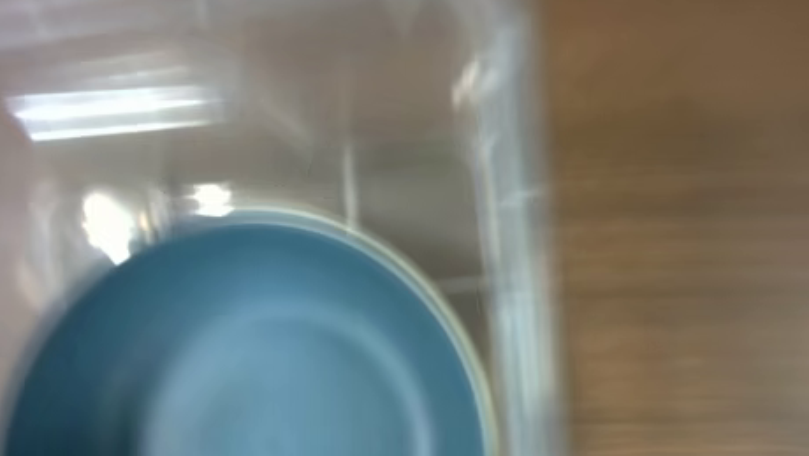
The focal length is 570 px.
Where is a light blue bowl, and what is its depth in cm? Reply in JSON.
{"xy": [257, 363], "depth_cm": 26.5}
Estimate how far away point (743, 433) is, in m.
0.266
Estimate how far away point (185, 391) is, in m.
0.266
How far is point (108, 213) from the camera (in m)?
0.293
